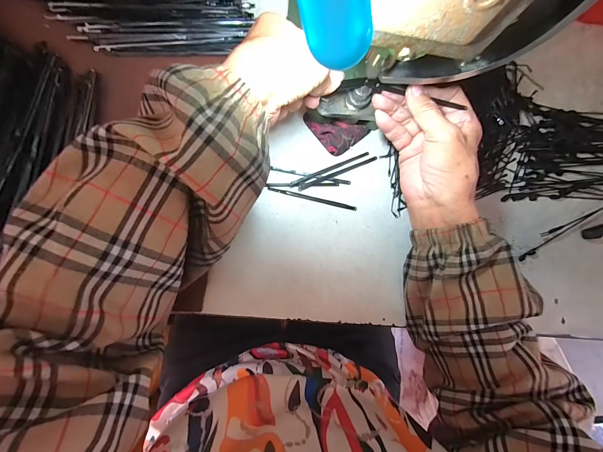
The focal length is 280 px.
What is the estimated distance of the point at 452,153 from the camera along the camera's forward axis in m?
0.233

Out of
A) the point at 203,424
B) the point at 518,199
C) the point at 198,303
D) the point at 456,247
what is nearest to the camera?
the point at 203,424

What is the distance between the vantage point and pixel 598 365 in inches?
47.37

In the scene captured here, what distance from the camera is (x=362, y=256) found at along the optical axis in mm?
306

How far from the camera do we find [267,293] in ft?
0.948

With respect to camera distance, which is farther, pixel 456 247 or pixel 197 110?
pixel 456 247

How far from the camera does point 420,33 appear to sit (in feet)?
0.515

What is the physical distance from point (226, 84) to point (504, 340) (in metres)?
0.291

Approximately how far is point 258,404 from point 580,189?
45.8 centimetres

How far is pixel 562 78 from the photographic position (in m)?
0.365

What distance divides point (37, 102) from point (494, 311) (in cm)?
46.2

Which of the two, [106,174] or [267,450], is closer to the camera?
[106,174]

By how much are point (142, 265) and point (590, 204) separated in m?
0.495

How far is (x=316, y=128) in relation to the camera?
0.319 m

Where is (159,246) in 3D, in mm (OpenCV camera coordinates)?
(-91, 13, 179)

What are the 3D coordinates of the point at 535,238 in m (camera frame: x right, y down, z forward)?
(0.282, 0.015, 0.337)

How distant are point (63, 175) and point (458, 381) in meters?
0.356

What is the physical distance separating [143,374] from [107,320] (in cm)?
3.7

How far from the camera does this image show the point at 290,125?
31.6 cm

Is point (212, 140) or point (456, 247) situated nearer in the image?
point (212, 140)

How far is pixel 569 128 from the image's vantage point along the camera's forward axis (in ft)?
1.145

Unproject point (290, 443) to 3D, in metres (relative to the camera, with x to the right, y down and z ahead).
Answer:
(-0.010, 0.184, 0.235)

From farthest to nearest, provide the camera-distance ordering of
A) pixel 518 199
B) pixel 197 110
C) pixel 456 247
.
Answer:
pixel 518 199
pixel 456 247
pixel 197 110
